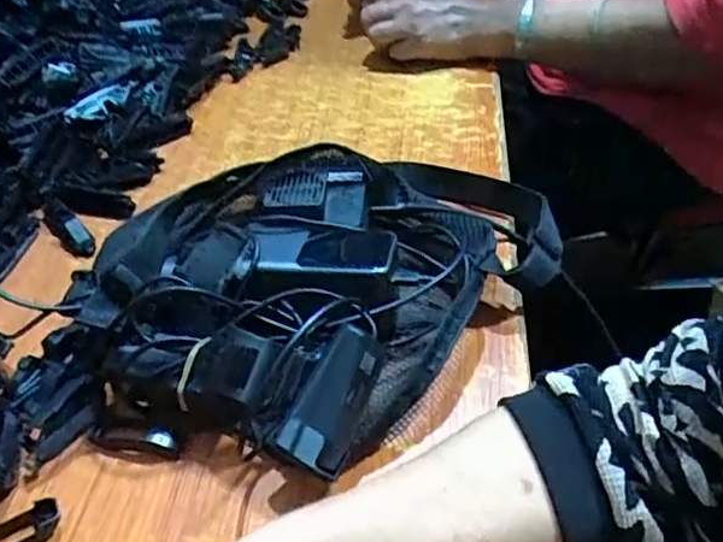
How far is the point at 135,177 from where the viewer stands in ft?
1.92

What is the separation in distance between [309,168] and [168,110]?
0.786 ft

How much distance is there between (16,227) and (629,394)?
46.3cm

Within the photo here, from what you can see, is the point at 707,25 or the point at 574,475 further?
the point at 707,25

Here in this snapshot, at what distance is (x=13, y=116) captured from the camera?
613mm

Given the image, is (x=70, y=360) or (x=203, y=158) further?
(x=203, y=158)

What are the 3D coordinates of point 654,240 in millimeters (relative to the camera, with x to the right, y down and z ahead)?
(413, -43, 964)

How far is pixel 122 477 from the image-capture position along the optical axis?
0.38 metres

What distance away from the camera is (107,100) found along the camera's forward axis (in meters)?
0.63

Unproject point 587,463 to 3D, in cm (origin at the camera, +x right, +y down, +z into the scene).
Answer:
(9.7, 8.2, 29.3)

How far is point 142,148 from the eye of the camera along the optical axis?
1.985ft

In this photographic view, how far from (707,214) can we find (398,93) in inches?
19.67

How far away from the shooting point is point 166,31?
74.1cm

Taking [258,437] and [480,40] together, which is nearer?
[258,437]

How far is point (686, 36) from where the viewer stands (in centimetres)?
61.6

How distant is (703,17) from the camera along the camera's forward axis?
1.932ft

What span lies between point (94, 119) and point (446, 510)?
491 mm

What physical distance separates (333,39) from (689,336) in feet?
1.85

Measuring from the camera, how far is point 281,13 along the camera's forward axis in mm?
822

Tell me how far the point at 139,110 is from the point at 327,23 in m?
0.25

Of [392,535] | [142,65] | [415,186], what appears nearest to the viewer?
[392,535]

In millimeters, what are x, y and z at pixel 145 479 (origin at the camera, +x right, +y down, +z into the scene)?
(-117, 113, 372)

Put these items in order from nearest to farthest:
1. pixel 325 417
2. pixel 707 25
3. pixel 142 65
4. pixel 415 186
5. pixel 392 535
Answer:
1. pixel 392 535
2. pixel 325 417
3. pixel 415 186
4. pixel 707 25
5. pixel 142 65
